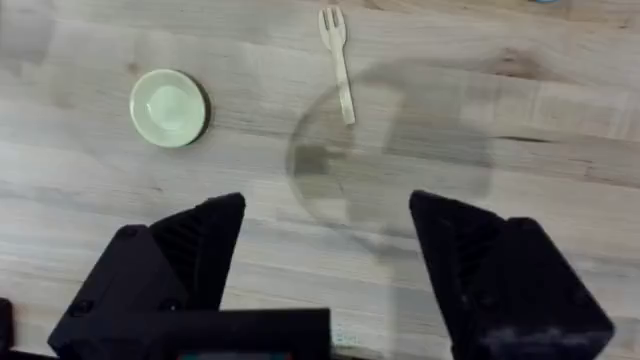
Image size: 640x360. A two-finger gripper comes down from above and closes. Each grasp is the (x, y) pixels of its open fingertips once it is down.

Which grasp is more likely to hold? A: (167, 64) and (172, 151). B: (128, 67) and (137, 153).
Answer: A

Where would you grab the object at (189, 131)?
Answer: [[166, 64], [178, 151]]

